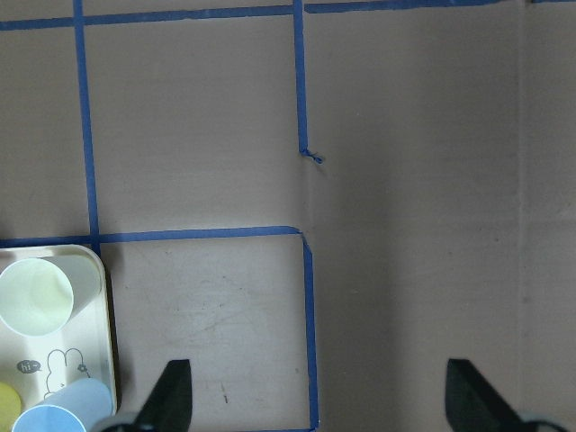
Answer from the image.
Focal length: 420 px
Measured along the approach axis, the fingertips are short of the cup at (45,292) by 31 centimetres.
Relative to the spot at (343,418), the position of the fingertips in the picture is higher.
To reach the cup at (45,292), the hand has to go left.
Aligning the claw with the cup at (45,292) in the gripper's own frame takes 30 centimetres to the left and 6 centimetres down.
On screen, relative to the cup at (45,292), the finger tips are lower.
